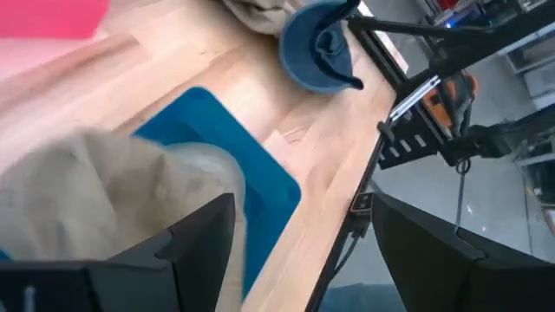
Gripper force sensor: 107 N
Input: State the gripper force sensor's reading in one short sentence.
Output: The gripper force sensor reads 107 N.
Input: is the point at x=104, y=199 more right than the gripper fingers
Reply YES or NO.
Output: NO
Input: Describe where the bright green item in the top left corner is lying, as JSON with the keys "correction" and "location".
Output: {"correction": "The item in the top left corner is pink, not bright green.", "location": "on the tabletop"}
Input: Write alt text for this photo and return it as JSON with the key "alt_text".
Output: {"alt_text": "Tilted view from a gripper camera of a table with beige fabric, a blue tray-like item and a dark blue fabric item near the edge."}
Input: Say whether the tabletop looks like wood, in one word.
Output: Yes
